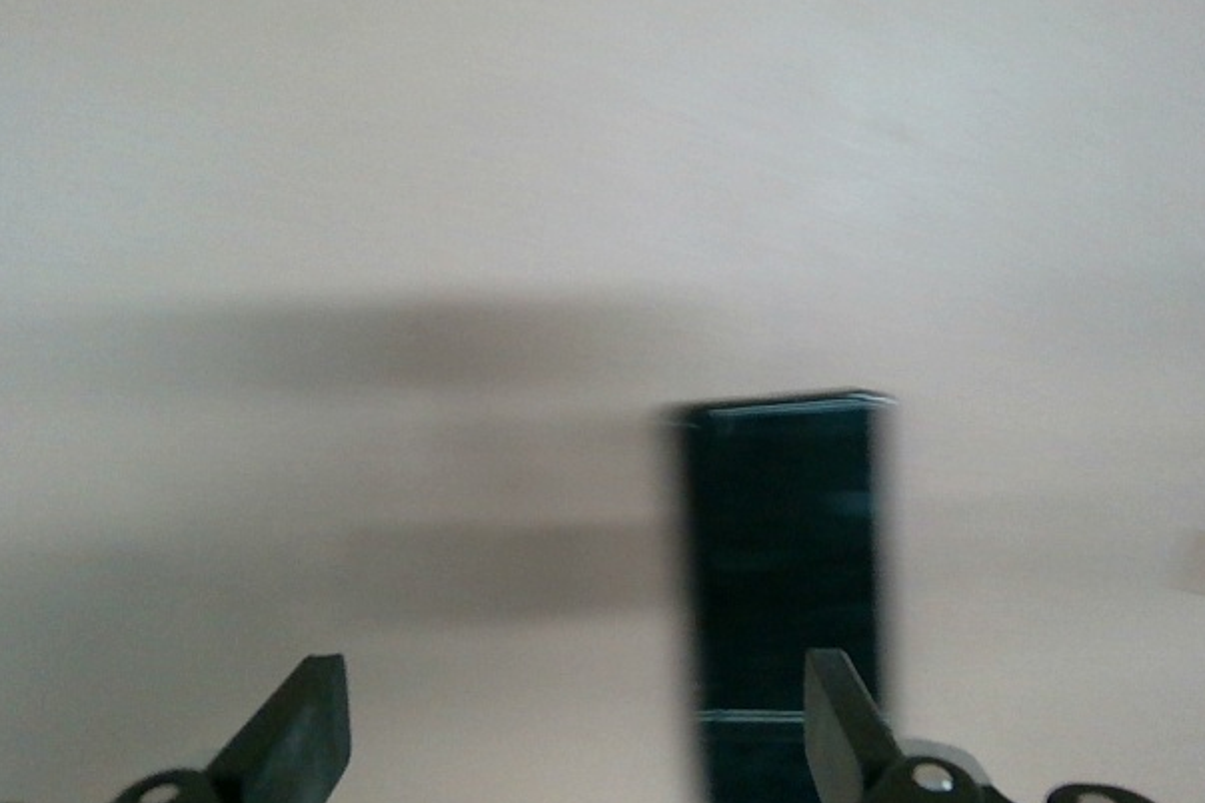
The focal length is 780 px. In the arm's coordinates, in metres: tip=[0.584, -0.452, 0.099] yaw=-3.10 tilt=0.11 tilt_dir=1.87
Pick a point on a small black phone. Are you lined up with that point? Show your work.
Small black phone: pixel (776, 470)
Spot straight below the gripper: (590, 495)
Error right in the image ≈ 0.064 m
Error up in the image ≈ 0.007 m
Image right, in the arm's axes = (cos(yaw), sin(yaw)) = (cos(-3.10), sin(-3.10)) = (-0.999, -0.042)
Image up, in the arm's axes = (-sin(yaw), cos(yaw)) = (0.042, -0.999)
Move = error right · image right + error up · image up = 0.064 · (-0.999, -0.042) + 0.007 · (0.042, -0.999) = (-0.064, -0.010) m
Goal = tip + move = (0.584, -0.452) + (-0.064, -0.010) = (0.520, -0.462) m
Length of the move = √((-0.064)² + (-0.010)²) = 0.065 m
Lined up (within 0.02 m)? 0.065 ≥ 0.02, so no
